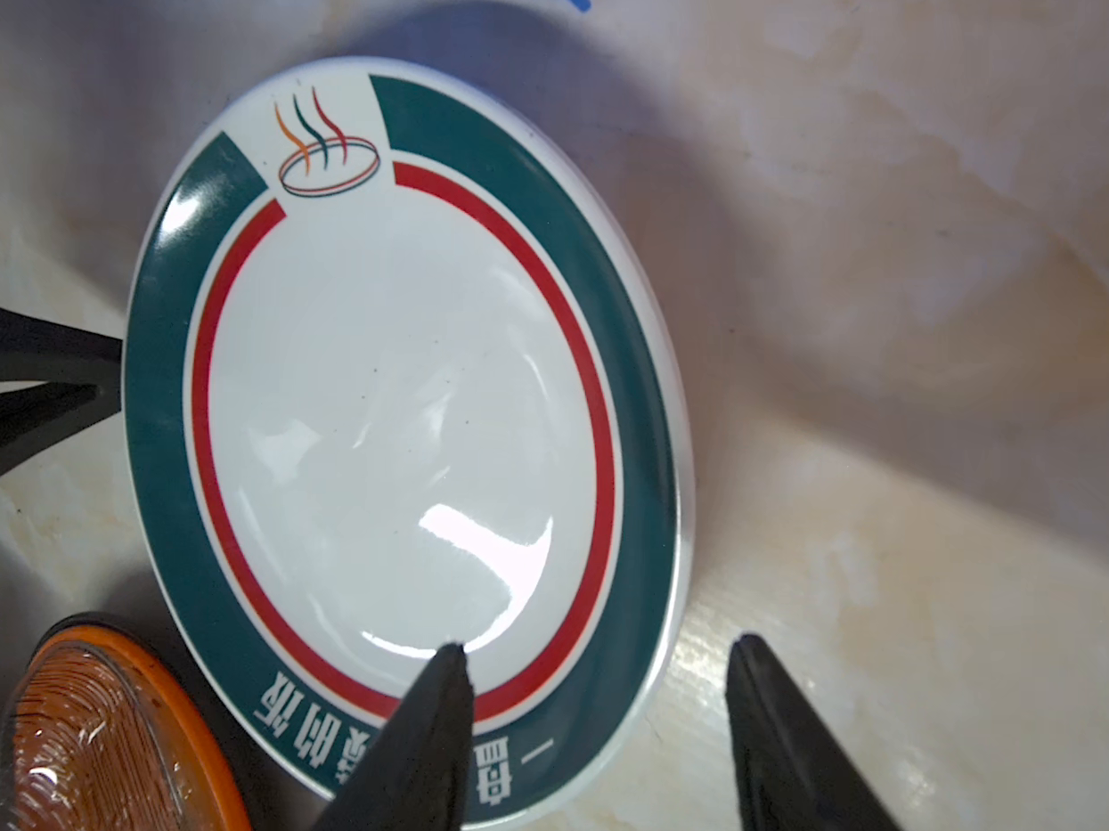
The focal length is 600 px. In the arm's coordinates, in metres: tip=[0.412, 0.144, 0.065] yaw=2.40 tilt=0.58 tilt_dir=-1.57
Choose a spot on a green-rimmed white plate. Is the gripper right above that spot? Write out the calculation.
Green-rimmed white plate: at (404, 413)
Where the gripper would land: (651, 587)
Gap right in the image ≈ -0.073 m
Gap up in the image ≈ 0.027 m
Image right, in the arm's axes = (cos(yaw), sin(yaw)) = (cos(2.40), sin(2.40)) = (-0.737, 0.675)
Image up, in the arm's axes = (-sin(yaw), cos(yaw)) = (-0.675, -0.737)
Move = gap right · image right + gap up · image up = -0.073 · (-0.737, 0.675) + 0.027 · (-0.675, -0.737) = (0.036, -0.069) m
Goal = tip + move = (0.412, 0.144) + (0.036, -0.069) = (0.448, 0.075) m
Length of the move = √(0.036² + (-0.069)²) = 0.078 m
Lined up (within 0.02 m)? 0.078 ≥ 0.02, so no
